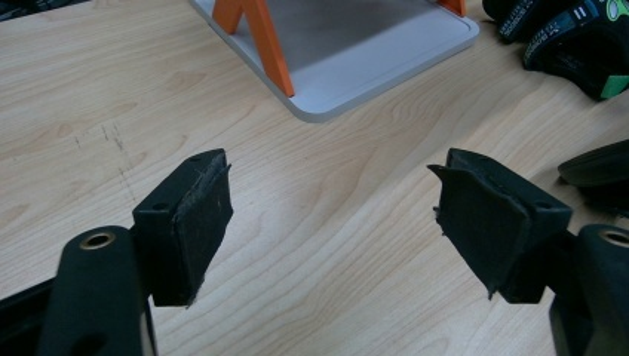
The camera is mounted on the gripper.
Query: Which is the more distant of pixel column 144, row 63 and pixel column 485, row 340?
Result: It's pixel column 144, row 63.
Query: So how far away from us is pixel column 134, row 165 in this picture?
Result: It's roughly 24.5 centimetres from the lens.
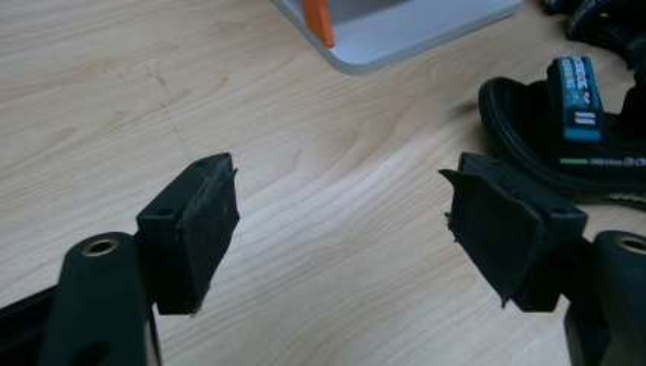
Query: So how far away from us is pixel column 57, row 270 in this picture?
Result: It's roughly 18.5 centimetres from the lens.
